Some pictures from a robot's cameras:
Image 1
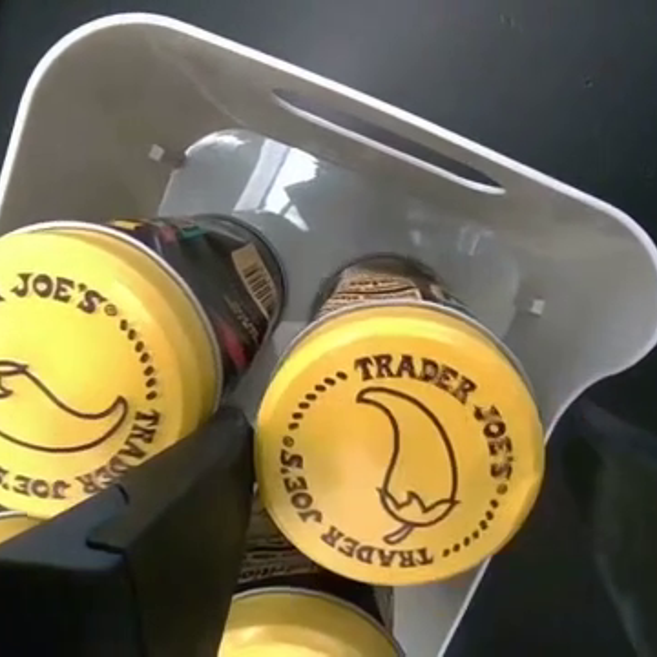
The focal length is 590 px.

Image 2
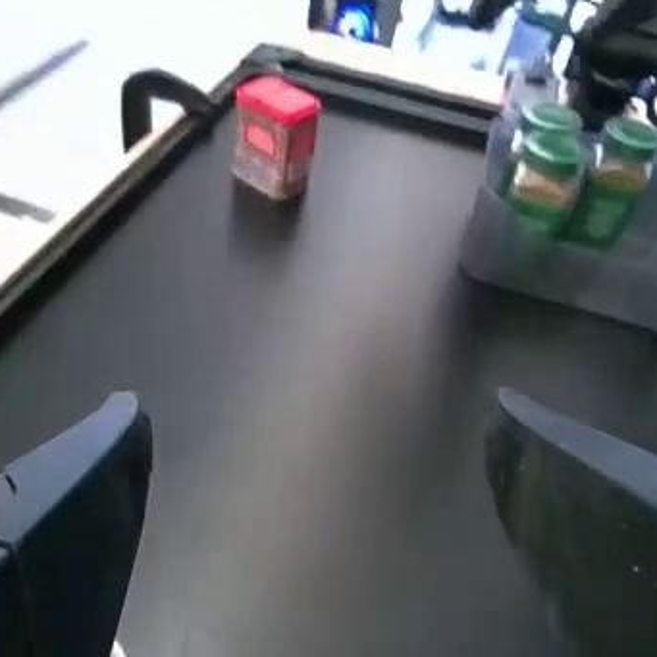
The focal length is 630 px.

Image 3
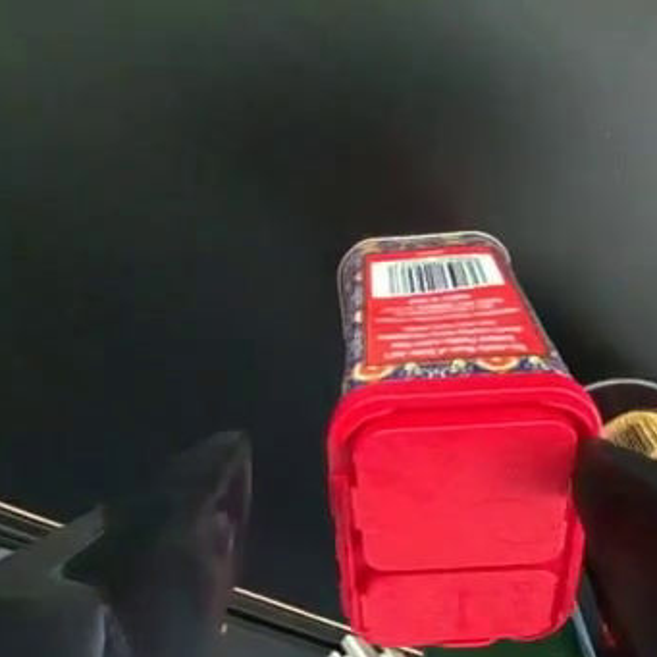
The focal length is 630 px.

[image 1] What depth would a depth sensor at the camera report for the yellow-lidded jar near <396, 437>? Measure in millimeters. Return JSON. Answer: {"estimate_mm": 91}
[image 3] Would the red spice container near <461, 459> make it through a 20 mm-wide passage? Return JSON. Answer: {"estimate": false}
